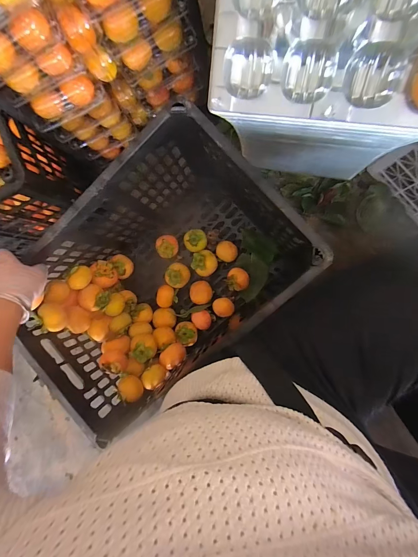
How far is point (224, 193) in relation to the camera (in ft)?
2.196

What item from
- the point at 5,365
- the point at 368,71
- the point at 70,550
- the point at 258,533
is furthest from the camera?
the point at 5,365

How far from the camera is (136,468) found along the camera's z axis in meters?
0.171

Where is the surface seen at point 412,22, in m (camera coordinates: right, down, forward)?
(0.176, -0.220, 0.234)

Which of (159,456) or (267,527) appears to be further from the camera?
(159,456)

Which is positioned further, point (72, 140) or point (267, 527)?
point (72, 140)

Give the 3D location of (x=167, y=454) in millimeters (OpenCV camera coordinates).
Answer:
(-29, 121, 187)

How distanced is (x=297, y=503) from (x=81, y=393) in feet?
1.441

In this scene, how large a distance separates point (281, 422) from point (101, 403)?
0.407 metres

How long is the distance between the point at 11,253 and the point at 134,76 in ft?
1.254

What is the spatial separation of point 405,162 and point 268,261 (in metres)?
0.346

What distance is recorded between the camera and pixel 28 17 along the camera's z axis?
369 millimetres

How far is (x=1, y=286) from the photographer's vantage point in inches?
15.26

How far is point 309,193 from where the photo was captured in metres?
0.688

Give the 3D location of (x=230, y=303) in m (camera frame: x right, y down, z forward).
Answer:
(0.053, 0.060, 0.651)

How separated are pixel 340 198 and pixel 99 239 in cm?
57.7

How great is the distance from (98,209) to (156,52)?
0.302m

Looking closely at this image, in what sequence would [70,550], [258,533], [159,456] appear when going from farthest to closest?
[159,456] → [258,533] → [70,550]

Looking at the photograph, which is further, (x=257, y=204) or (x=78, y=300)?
(x=257, y=204)

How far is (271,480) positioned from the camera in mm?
170

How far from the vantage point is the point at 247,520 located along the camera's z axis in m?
0.155

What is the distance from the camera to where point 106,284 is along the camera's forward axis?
633 mm

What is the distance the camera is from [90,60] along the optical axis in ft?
1.453
